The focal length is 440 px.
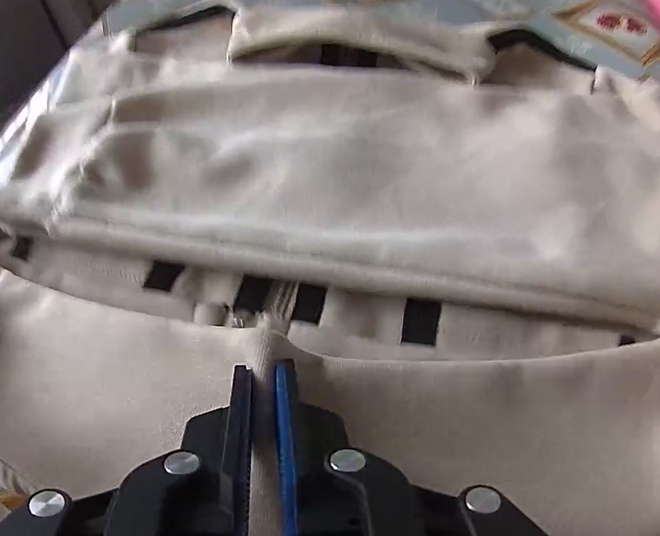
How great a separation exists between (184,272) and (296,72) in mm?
166

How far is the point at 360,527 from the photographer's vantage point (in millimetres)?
67

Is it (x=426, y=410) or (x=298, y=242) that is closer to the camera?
(x=426, y=410)

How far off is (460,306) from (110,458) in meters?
0.165

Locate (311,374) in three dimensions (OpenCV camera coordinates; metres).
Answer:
(-0.006, 0.037, 0.149)

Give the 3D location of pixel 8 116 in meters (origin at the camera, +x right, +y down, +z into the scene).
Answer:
(-1.078, -0.533, 1.129)

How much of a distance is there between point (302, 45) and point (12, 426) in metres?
0.313

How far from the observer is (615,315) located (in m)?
0.177

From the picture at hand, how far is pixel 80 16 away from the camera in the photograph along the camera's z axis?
127.6 centimetres

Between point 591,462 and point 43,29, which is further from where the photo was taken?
point 43,29

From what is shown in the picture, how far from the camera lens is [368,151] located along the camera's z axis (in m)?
0.248

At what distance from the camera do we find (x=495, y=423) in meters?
0.148

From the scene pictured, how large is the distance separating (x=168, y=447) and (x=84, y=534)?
8.4 centimetres

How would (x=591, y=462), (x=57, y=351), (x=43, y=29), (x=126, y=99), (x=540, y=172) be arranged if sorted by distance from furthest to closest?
(x=43, y=29), (x=126, y=99), (x=540, y=172), (x=57, y=351), (x=591, y=462)

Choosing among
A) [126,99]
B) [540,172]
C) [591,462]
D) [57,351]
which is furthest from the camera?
[126,99]

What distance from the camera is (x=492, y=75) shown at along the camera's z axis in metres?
0.291

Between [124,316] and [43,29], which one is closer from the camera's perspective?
[124,316]

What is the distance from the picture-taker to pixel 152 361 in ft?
0.536

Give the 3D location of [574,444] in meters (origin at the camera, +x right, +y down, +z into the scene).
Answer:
(0.100, 0.068, 0.144)

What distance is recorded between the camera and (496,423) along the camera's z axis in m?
0.148

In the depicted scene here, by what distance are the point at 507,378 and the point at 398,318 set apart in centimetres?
6.2

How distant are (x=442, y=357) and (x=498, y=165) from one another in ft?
0.393

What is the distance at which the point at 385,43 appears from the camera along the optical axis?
0.276 metres
